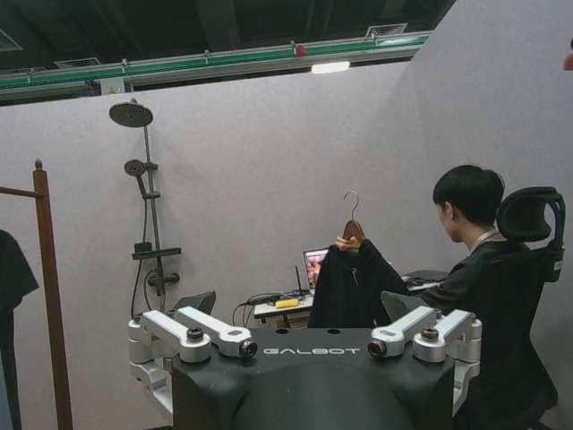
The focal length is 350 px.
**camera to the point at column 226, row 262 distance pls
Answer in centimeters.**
Its depth is about 222 centimeters.

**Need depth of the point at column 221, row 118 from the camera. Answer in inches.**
Roughly 90 inches from the viewpoint.

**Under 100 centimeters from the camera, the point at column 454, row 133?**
no

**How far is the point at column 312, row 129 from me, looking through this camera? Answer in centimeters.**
Looks like 232 centimeters.

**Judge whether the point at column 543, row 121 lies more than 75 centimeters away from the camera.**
yes

